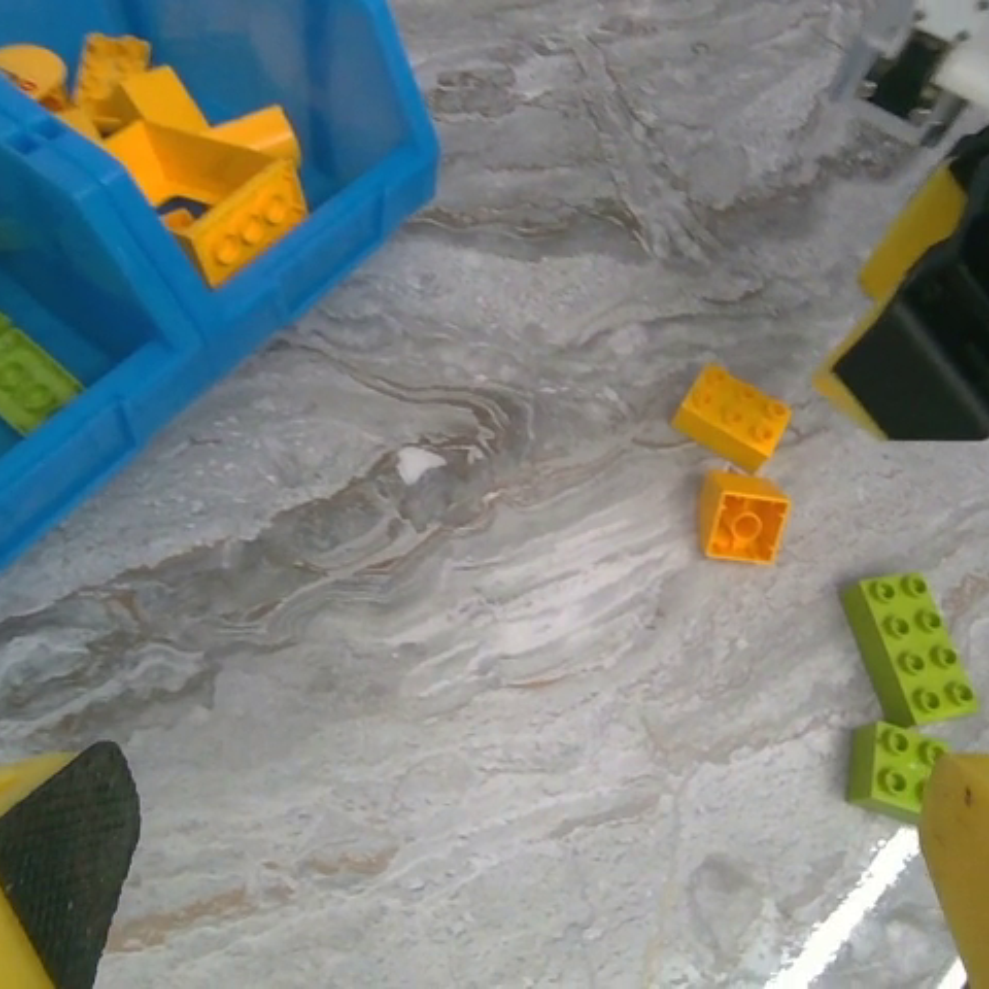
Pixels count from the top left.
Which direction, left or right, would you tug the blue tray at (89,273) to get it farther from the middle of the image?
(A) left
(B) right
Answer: A
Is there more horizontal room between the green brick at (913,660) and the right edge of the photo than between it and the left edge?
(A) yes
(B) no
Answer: B
